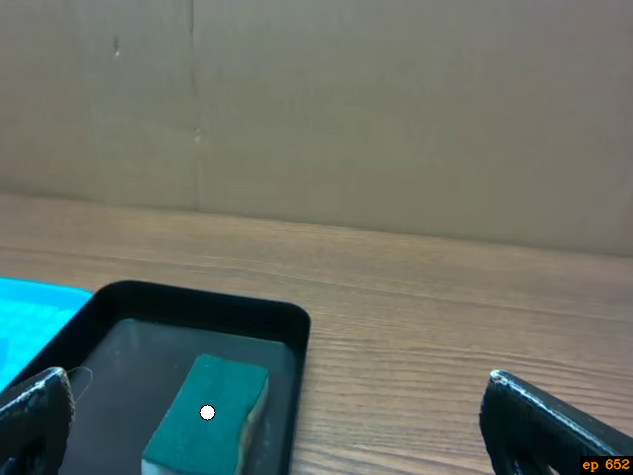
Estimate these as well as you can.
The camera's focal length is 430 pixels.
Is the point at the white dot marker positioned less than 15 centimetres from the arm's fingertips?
No
